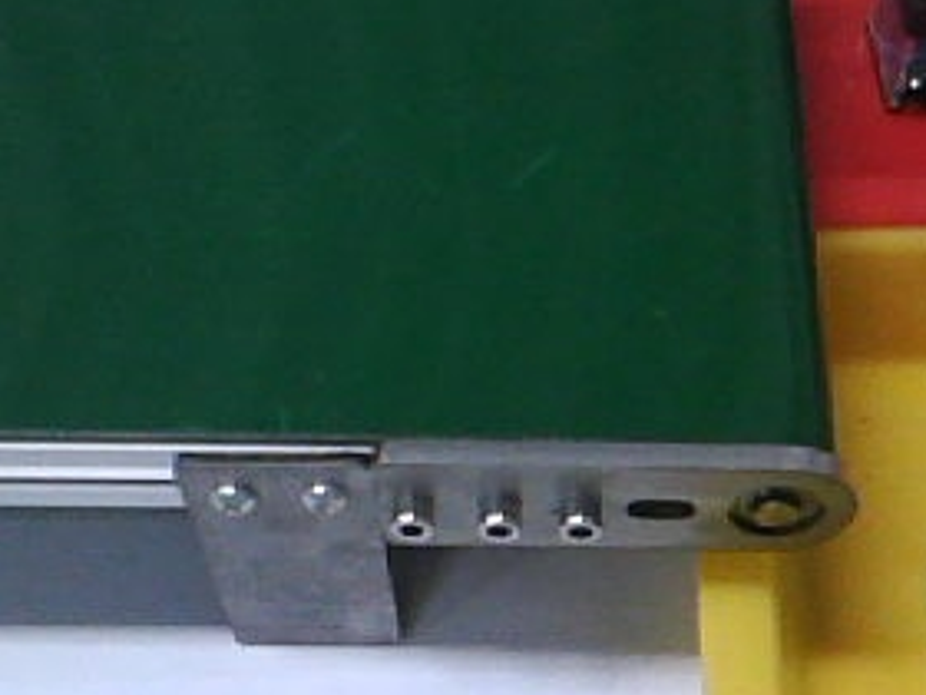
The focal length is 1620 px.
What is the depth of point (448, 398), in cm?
27.5
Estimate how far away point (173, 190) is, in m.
0.300
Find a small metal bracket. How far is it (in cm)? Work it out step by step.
Pixel: (292, 527)
Edges: (203, 549), (385, 549)
Size in the image = 385 − 203 = 182 px
True size ≈ 3.3 cm
Depth = focal length × true size ÷ size in the image = 1620 × 3.3 ÷ 182 = 29.4 cm
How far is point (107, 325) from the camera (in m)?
0.283
